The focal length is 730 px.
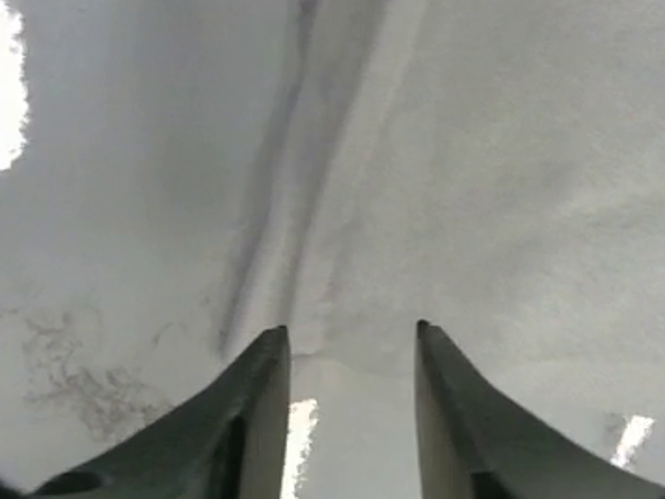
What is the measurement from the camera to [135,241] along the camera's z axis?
17.3cm

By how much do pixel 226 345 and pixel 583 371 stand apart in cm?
11.3

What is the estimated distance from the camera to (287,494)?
8.91 inches

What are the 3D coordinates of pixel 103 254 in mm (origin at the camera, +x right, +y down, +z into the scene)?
(-54, 1, 173)

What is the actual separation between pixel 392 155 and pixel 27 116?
0.266 feet

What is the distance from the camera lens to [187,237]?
6.91 inches

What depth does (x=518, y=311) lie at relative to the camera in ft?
0.68

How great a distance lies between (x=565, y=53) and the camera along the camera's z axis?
171 millimetres

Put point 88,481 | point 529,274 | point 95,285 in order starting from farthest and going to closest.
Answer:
point 529,274 → point 95,285 → point 88,481

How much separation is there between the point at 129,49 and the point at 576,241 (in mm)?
126

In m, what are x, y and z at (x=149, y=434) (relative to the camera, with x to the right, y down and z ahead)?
(-0.023, 0.023, 0.091)

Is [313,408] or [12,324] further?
[313,408]

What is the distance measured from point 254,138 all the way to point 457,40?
51 mm

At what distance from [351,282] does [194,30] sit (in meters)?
0.07

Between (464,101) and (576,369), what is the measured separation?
10.0cm

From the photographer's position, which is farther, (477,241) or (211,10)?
(477,241)

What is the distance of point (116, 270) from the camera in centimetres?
17.6

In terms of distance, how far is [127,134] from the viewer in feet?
0.53

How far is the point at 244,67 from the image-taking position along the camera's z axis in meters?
0.16

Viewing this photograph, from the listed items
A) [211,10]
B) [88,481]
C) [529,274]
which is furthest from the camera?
[529,274]

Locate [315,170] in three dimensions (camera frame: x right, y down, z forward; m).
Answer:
(-0.004, -0.019, 0.173)

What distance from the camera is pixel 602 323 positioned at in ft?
0.71

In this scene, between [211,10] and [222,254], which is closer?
[211,10]
